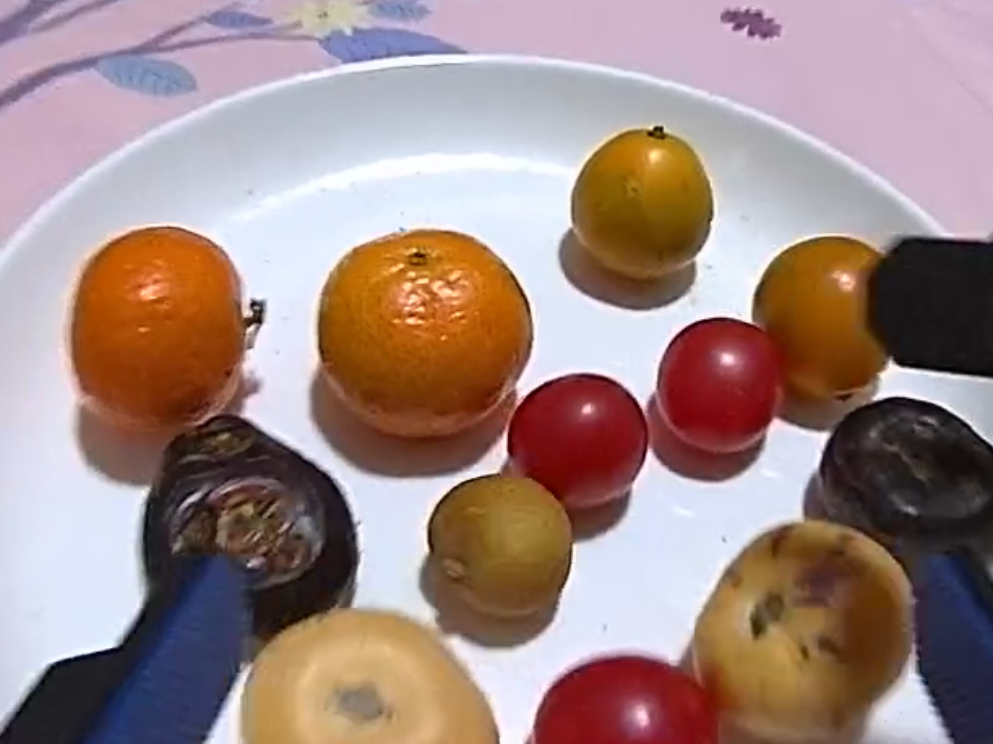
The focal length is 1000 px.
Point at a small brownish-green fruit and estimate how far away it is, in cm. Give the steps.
Position in the image: (498, 543)
Opposite edges: (429, 546), (571, 546)
Span in the image = 571 − 429 = 142 px
True span ≈ 2.7 cm
Depth = focal length × true span / span in the image = 1000 × 2.7 / 142 = 19.0 cm
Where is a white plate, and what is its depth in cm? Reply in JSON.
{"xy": [427, 140], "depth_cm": 28.8}
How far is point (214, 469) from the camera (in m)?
0.184
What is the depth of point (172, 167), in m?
0.253
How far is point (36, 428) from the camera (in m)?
0.203
